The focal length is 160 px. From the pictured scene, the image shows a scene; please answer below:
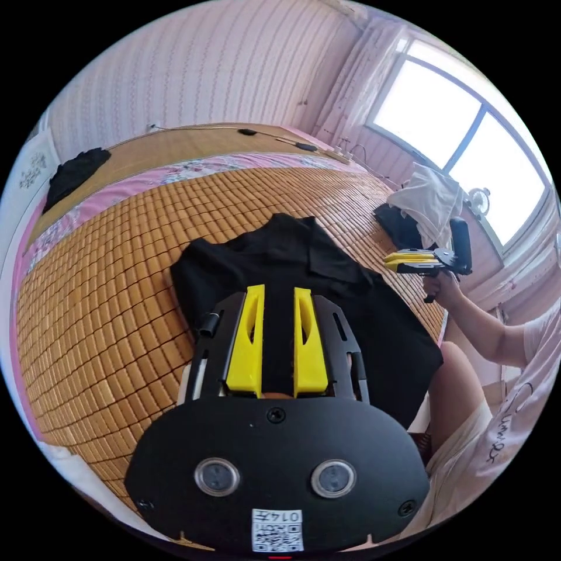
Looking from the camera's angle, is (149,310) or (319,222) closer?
(149,310)

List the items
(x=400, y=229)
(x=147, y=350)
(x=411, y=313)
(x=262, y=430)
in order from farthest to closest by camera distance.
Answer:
1. (x=400, y=229)
2. (x=411, y=313)
3. (x=147, y=350)
4. (x=262, y=430)

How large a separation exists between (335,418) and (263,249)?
1.104ft

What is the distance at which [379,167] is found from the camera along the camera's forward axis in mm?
1515

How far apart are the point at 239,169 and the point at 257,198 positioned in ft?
0.768

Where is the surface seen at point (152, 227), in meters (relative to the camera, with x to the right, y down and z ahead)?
(-0.326, -0.144, 0.313)

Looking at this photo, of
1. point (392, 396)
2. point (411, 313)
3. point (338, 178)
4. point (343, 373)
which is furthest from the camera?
point (338, 178)

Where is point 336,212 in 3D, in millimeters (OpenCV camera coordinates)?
(190, -269, 556)

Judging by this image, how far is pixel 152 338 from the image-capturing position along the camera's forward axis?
0.687ft

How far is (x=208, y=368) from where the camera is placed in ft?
0.209

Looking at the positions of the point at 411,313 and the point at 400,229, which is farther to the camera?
the point at 400,229

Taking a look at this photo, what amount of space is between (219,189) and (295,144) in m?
0.981

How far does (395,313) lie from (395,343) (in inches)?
3.35

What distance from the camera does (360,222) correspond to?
0.576m

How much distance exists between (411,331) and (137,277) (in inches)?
26.39

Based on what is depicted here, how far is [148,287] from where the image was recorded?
0.246m

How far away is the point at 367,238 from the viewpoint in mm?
530

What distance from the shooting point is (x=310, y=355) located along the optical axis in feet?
0.239

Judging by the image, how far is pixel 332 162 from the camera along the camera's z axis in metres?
0.970

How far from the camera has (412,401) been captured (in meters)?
0.261

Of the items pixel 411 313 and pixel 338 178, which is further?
pixel 338 178

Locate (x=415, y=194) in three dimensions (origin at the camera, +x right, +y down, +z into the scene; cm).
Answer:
(51.3, -35.4, 46.1)

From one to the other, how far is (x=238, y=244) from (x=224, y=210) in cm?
14.7
